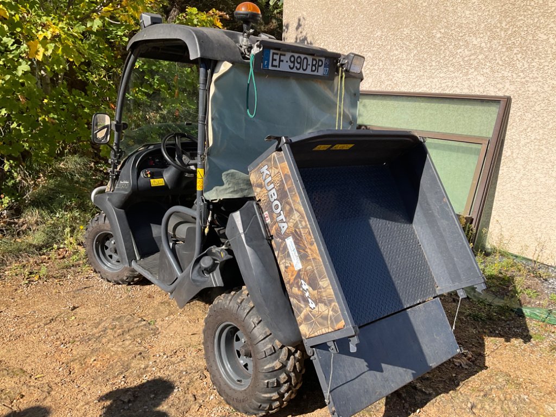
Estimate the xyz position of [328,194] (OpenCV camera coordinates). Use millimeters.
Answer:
(341, -97, 2855)

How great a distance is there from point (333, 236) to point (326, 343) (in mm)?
727

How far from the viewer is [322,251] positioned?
7.04ft

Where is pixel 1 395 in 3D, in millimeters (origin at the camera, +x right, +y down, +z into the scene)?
(-1813, 1226, 2785)

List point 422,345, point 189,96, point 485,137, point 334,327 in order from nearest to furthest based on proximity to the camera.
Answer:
point 334,327, point 422,345, point 189,96, point 485,137

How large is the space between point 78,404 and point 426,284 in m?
2.46

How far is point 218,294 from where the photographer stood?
3.74 metres

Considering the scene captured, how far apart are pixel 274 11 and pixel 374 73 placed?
283 inches

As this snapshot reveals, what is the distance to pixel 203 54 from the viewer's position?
2.60m

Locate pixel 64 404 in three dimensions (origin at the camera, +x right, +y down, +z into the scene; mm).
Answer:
(-1383, 1267, 2750)

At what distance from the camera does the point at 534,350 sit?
355 cm

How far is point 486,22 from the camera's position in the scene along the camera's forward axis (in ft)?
17.3

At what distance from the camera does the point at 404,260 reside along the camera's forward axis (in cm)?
298

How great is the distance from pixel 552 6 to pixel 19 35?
18.3 ft

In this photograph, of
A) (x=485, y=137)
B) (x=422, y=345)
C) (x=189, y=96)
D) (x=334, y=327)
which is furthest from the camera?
(x=485, y=137)

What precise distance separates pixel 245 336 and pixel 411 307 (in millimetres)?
1138

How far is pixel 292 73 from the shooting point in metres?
3.00

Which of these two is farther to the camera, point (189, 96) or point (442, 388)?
point (189, 96)

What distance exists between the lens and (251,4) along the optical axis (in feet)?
8.89

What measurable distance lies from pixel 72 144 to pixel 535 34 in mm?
6108

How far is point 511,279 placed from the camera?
4672 mm

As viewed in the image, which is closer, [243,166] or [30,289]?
[243,166]

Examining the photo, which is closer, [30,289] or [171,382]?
[171,382]
